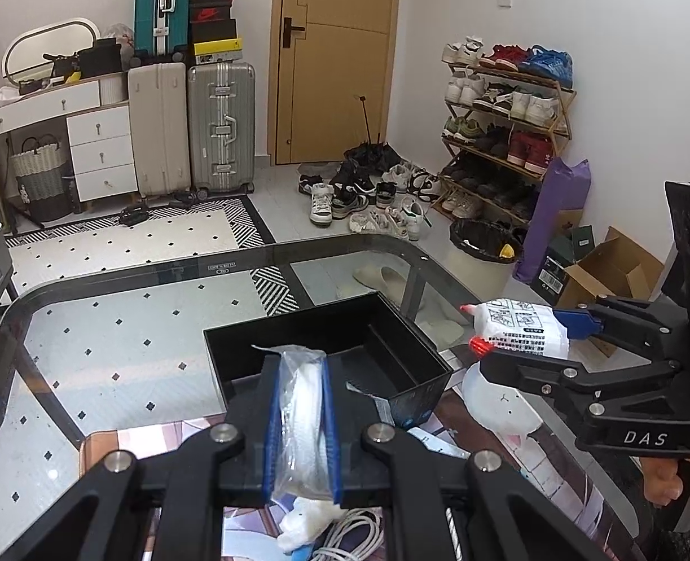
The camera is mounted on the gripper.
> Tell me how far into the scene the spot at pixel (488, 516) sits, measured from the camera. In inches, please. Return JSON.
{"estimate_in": 2.0}
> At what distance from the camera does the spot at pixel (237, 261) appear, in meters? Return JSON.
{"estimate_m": 0.501}
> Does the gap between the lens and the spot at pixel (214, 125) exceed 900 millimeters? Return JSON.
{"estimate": true}
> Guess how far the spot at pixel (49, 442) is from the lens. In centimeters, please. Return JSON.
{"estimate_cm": 52.3}
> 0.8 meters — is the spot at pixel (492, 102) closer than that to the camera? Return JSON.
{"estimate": false}
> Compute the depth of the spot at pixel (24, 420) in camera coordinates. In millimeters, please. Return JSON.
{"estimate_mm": 533}
